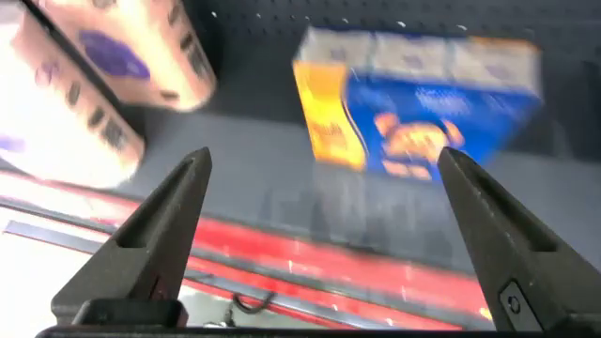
Of the surface at x=134, y=115 and the surface at x=359, y=94, the camera is closer to the surface at x=359, y=94.
How much farther the surface at x=588, y=23 is than the surface at x=5, y=55 from the camera: 4.8 inches.
The distance between the lens and the surface at x=501, y=228 is 3.3 inches.
Straight-line distance, the surface at x=588, y=23 to the surface at x=134, y=115: 23.2 inches.
The difference in camera distance, the surface at x=275, y=57 minus the surface at x=292, y=122, is 2.6 inches.
Taking depth into account, the surface at x=275, y=57 and the surface at x=501, y=228 are 17.0 inches apart.
